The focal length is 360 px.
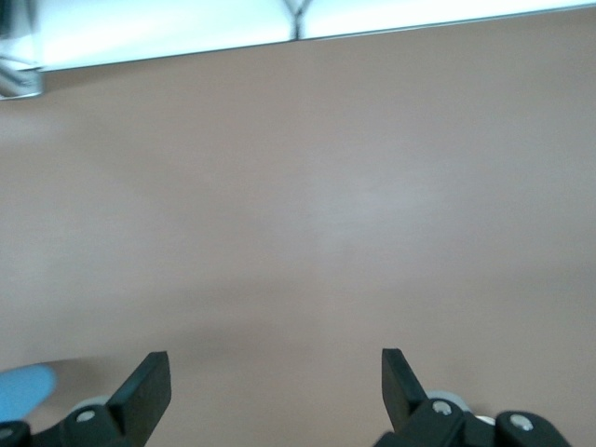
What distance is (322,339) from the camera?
55.5 cm

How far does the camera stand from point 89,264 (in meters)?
0.56

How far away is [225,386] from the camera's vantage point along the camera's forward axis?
1.808 feet

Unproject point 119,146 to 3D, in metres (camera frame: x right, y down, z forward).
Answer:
(-0.284, -0.123, 0.563)

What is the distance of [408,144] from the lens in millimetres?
566

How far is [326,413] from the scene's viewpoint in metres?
0.55

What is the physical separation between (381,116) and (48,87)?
1.731 ft

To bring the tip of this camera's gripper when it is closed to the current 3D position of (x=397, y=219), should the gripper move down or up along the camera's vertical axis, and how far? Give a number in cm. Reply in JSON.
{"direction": "up", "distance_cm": 6.9}

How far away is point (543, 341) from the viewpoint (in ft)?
1.83

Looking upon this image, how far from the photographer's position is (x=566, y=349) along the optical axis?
557 mm

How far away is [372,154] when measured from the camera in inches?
22.26

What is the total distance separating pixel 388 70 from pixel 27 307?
675 millimetres

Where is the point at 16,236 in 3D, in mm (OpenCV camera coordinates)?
(-442, 17, 555)

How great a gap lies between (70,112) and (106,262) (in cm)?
24.4

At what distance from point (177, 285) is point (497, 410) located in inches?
20.95

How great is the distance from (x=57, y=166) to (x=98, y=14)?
0.25 m

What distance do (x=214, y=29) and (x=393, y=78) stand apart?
0.29 m

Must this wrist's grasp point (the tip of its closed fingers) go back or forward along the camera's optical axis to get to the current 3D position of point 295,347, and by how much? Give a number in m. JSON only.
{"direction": "forward", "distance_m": 0.390}

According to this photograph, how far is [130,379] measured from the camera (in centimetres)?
12.5

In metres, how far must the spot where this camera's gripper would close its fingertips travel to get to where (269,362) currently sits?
0.42

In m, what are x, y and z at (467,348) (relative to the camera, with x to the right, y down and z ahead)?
(0.259, 0.192, 0.556)

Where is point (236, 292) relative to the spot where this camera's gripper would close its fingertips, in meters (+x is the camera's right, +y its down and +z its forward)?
(-0.088, 0.045, 0.392)
